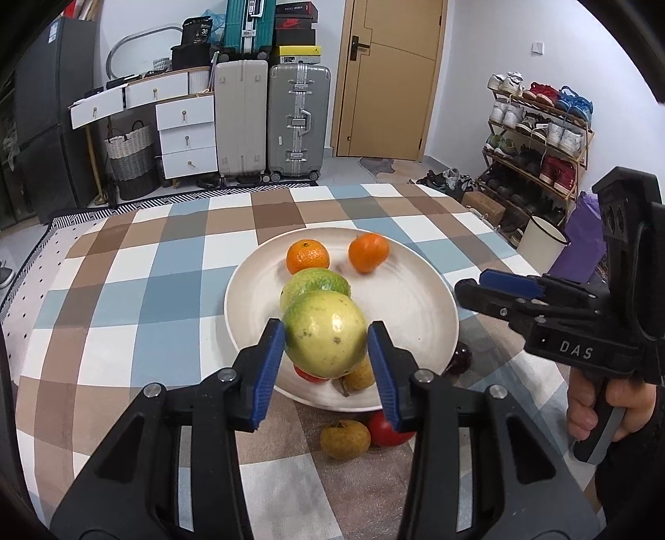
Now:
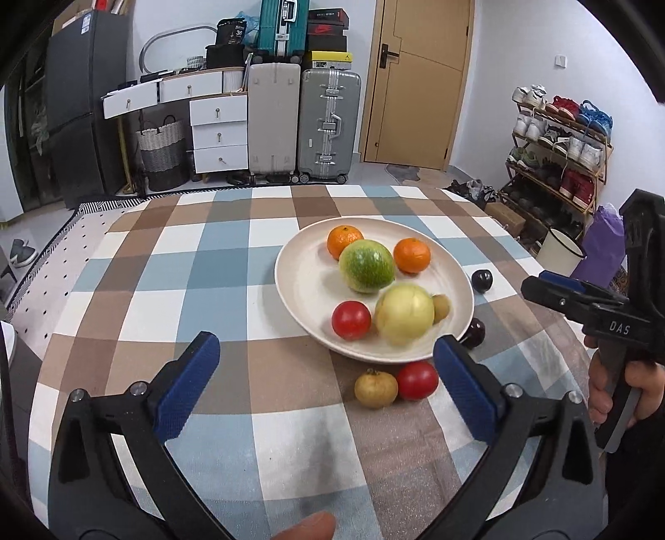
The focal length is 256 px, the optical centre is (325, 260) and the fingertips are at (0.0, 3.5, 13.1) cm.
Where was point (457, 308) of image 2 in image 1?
[437, 330]
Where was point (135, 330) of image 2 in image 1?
[92, 373]
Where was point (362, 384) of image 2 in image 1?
[329, 434]
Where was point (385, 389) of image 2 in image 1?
[355, 438]
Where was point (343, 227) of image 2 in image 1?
[303, 242]
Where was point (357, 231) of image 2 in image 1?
[319, 246]
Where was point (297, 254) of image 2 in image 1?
[251, 279]
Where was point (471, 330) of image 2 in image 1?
[456, 357]
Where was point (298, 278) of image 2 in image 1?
[253, 307]
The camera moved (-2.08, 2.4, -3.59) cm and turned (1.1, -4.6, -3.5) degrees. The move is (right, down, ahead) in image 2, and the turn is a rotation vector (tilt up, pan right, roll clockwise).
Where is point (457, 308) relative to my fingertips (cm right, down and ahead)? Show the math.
Match in image 1: (437, 330)
Lens distortion: significant, but it mostly cancels in the depth
Corrected for the turn = (437, 330) rotated by (-1.1, 4.6, 3.5) degrees = (458, 346)
Shift in y = 346 - 308 = 38 px
Pixels from centre = 346 - 260 = 86 px
Depth = (focal length * move down - pixels from centre * move ahead) / shift = (256 * 2.4 - 86 * (-3.59)) / 38 = (614.4 - (-308.74)) / 38 = 923.14 / 38 = 24.3 cm
Right of the camera ~ 14.1 cm
Down from the camera ~ 5.1 cm
Offset = (right, down, depth) - fingertips = (14.1, 5.1, 24.3) - (0.0, 3.5, 13.1) = (14.1, 1.6, 11.2) cm
Would the fingertips close on that exact spot? no
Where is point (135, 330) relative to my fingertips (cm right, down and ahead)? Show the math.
Match in image 1: (92, 373)
Lens distortion: too large to triangulate
Estimated depth ~ 18.7 cm
Right of the camera ~ -18.0 cm
Down from the camera ~ 6.7 cm
Offset = (right, down, depth) - fingertips = (-18.0, 6.7, 18.7) - (0.0, 3.5, 13.1) = (-18.0, 3.2, 5.6) cm
Would the fingertips close on that exact spot? no
